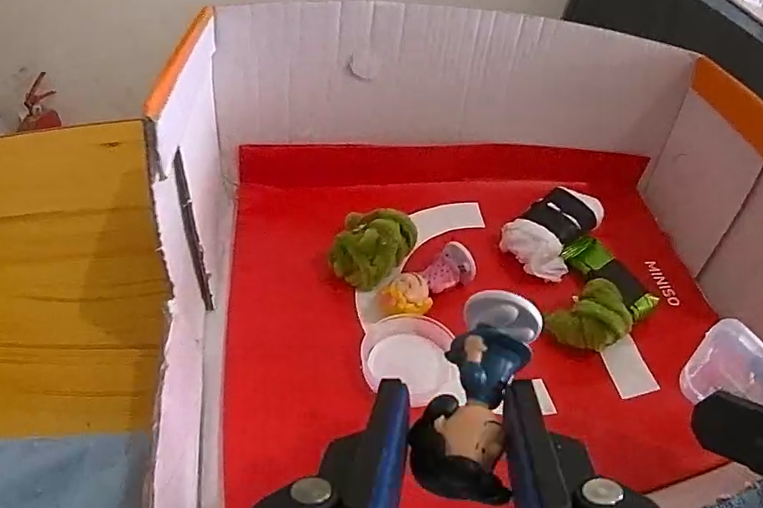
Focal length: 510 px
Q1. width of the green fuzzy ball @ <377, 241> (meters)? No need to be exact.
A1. Around 0.03 m.

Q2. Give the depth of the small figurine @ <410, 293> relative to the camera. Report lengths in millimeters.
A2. Around 221 mm.

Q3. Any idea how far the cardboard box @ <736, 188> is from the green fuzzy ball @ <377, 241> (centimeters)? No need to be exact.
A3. Around 20 cm.

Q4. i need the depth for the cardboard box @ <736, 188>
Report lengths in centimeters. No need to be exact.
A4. Around 25 cm.

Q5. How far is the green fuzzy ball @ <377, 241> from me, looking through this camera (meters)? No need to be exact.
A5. Around 0.22 m.

